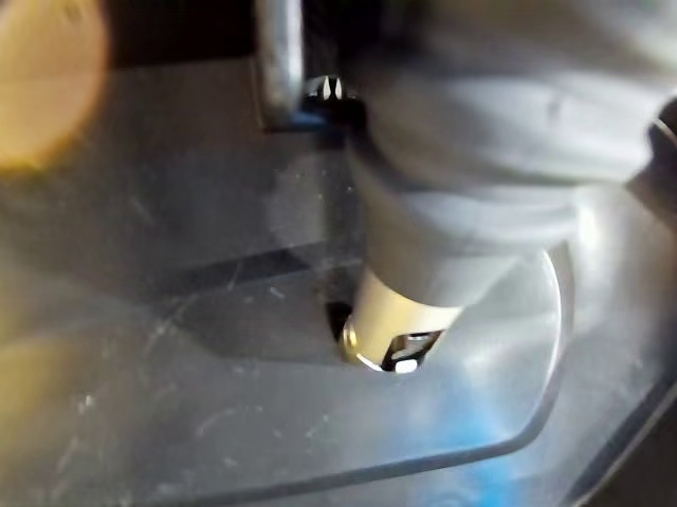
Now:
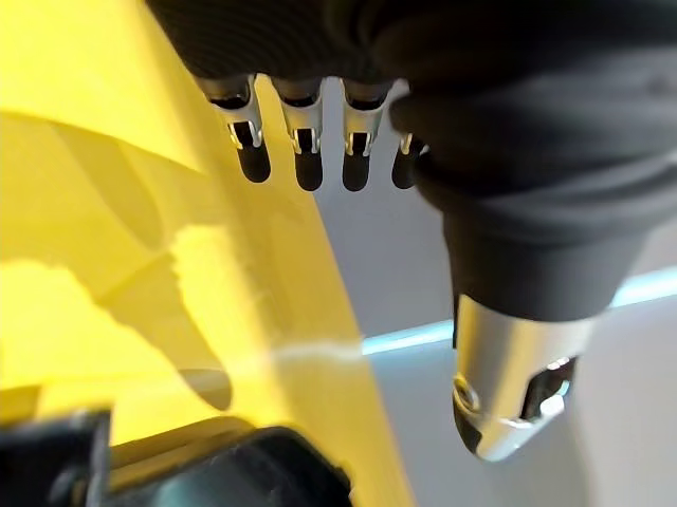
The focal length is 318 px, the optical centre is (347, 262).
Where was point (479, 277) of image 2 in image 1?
on the gripper
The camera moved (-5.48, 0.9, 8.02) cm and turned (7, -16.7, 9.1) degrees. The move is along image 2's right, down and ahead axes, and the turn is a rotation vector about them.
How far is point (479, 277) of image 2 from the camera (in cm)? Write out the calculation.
Same point in image 1: it moves with the camera, so can't triangulate
Estimated depth ~ 5.9 cm
